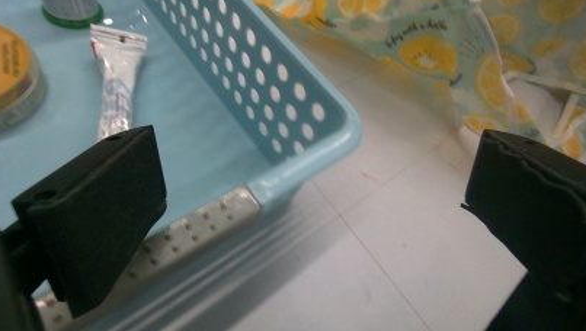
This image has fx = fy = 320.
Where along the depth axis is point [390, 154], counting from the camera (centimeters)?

25.0

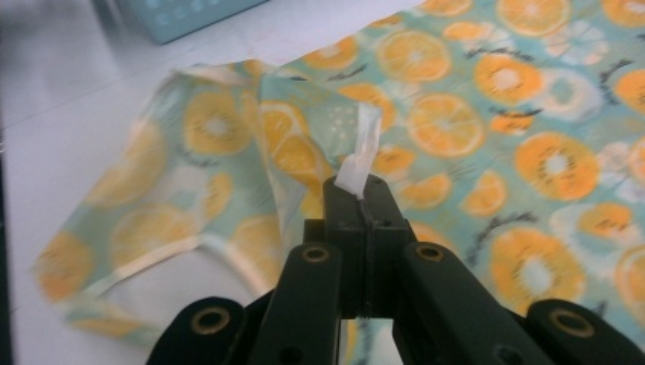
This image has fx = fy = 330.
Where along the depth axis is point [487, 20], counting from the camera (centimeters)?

26.2

